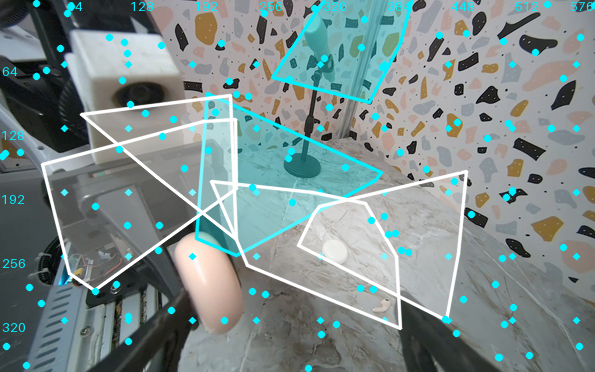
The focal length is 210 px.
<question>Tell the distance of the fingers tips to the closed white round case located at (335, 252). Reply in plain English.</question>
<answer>It's 32.1 cm.</answer>
